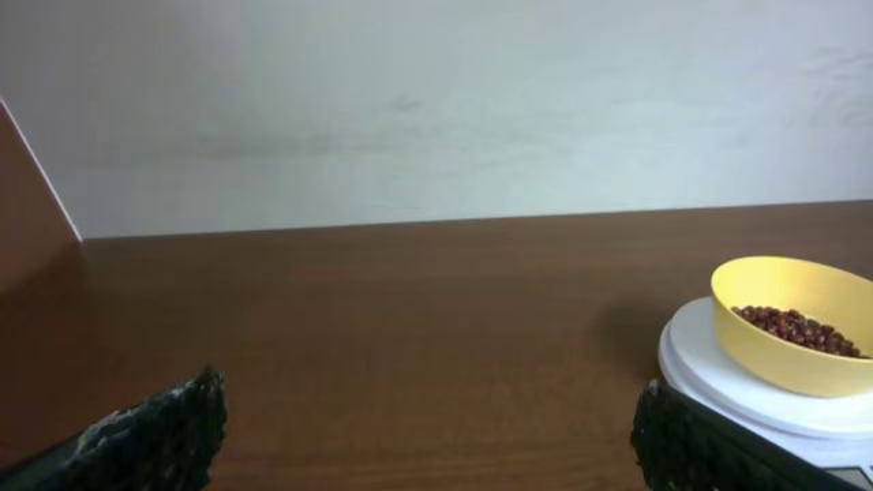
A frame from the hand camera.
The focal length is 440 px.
(1) How far is the yellow bowl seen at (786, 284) from the end of the gripper fingers?
(A) 74 cm (B) 39 cm
Solution: B
(2) How much more forward travel do the fingers need to be level with the white scale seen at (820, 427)?
(A) 27 cm (B) 13 cm
Solution: B
(3) The gripper should point straight at the white scale. How far must it move in each in-plane direction?
(A) 25 cm to the right, 16 cm down (B) 25 cm to the left, 16 cm up (C) 25 cm to the left, 16 cm down (D) 25 cm to the right, 16 cm up
Solution: A
